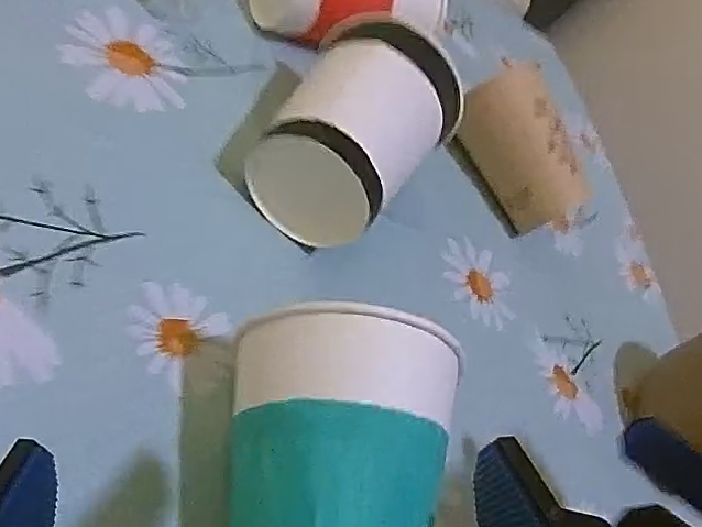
Question: Suppose two grippers wait at opposite side edges of the image. Which one, left or right, has the longer reach to the brown cup @ (514, 135)?
Answer: left

Question: Suppose a coordinate system puts the brown cup @ (514, 135) at a lower x than the black-rimmed white cup @ (379, 101). Toward which image side, left or right, does x increase?
Answer: left

Question: Does reaching the teal-banded cup @ (342, 390) with the camera take a longer move than reaching the brown cup @ (514, 135)?
Answer: no

Question: Looking from the bottom of the picture upward, is the brown cup @ (514, 135) seen earlier than the teal-banded cup @ (342, 390)?
Answer: no

Question: Tearing strips off a print of this image starting at its bottom, which of the teal-banded cup @ (342, 390) or the black-rimmed white cup @ (379, 101) is torn away first?
Answer: the teal-banded cup

